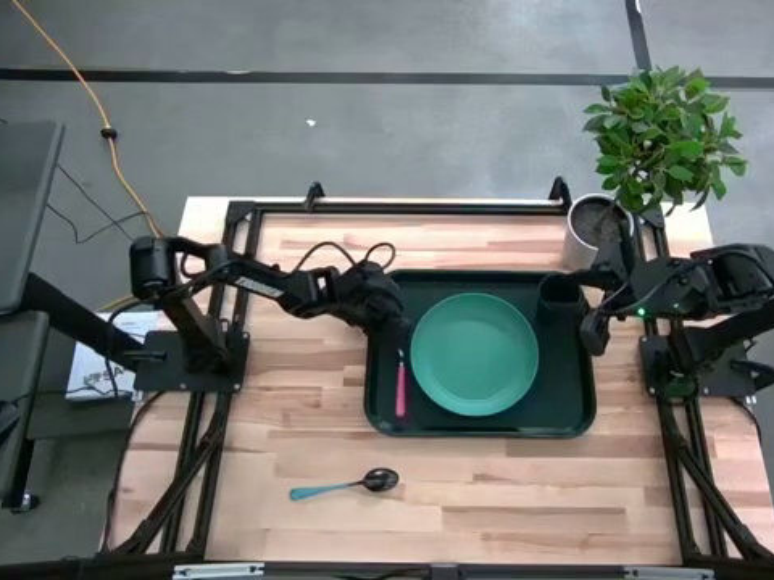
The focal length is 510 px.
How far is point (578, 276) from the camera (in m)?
0.773
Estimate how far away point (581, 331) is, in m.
0.665
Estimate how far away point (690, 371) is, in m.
0.906
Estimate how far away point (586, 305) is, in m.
0.698
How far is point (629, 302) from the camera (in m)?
0.678
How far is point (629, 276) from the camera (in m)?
0.662
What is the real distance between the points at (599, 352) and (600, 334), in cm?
2.8
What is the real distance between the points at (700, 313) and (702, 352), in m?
0.286
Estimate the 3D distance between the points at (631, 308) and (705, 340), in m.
0.298
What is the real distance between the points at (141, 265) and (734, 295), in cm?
74.9
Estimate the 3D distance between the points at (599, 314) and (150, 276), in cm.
59.0
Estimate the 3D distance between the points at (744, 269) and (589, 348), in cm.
20.4
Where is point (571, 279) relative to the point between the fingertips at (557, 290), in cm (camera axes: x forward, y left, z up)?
0.7, -2.4, 1.7
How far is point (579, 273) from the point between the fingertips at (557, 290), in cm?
4.2
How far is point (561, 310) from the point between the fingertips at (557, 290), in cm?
4.2
